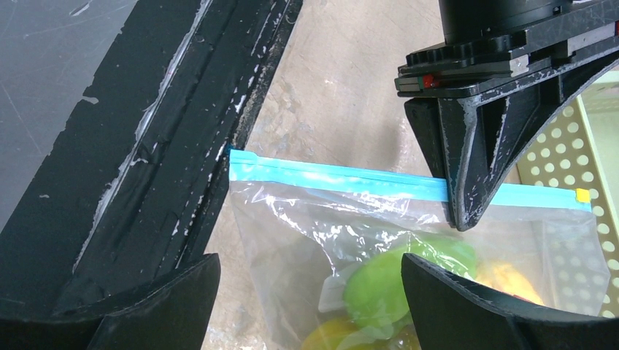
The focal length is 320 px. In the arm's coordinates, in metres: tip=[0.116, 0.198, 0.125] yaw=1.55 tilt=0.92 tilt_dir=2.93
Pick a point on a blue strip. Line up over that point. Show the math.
Blue strip: at (252, 168)
Going straight down, the gripper lands at: (276, 247)
Error right in the image ≈ -0.027 m
Error up in the image ≈ 0.042 m
Image right, in the arm's axes = (cos(yaw), sin(yaw)) = (cos(1.55), sin(1.55)) = (0.021, 1.000)
Image up, in the arm's axes = (-sin(yaw), cos(yaw)) = (-1.000, 0.021)
Move = error right × image right + error up × image up = -0.027 × (0.021, 1.000) + 0.042 × (-1.000, 0.021) = (-0.043, -0.026) m
New position = tip + move = (0.116, 0.198) + (-0.043, -0.026) = (0.073, 0.172) m
Length of the move = √((-0.043)² + (-0.026)²) = 0.050 m
Lined up before the move (within 0.02 m)? 0.050 ≥ 0.02, so no
